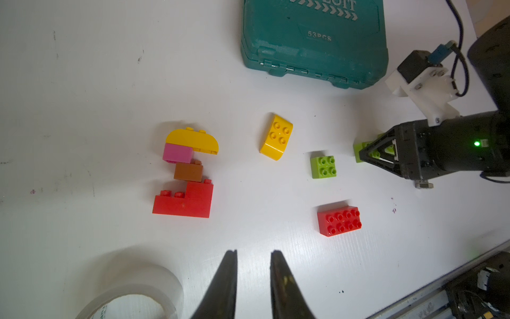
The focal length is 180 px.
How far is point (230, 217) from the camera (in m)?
0.25
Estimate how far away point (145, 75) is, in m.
0.24
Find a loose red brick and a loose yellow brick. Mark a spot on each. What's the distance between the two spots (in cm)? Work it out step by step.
Loose red brick: pixel (339, 221), depth ≈ 27.1 cm
Loose yellow brick: pixel (276, 137), depth ≈ 26.0 cm
Difference in the image plane ≈ 15.3 cm
Depth difference = 27.1 − 26.0 = 1.1 cm
Total distance = √(difference in the image plane² + depth difference²) = √(15.3² + 1.1²) = 15.3 cm
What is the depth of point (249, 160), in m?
0.27
